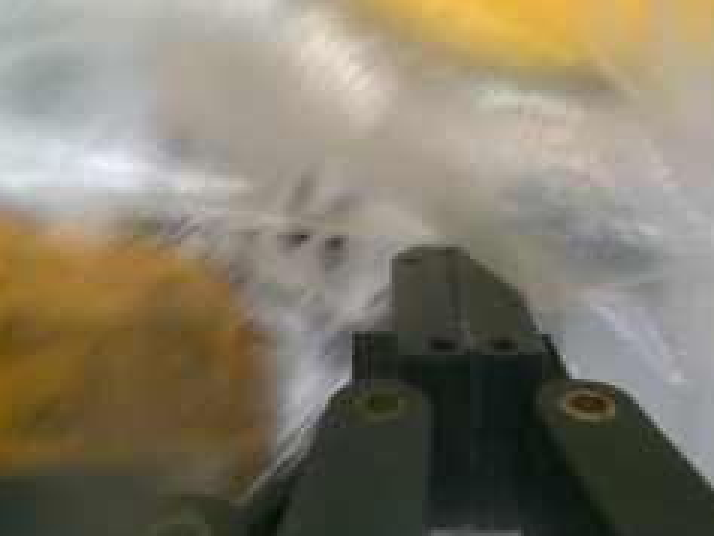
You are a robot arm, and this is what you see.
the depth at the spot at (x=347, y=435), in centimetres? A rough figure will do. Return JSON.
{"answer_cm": 6}
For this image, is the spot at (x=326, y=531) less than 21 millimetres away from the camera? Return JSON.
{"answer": false}
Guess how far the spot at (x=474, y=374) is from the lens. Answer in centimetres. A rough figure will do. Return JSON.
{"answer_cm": 8}
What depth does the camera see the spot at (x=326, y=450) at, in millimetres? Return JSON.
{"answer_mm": 63}
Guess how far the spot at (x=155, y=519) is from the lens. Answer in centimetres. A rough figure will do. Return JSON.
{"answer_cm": 6}
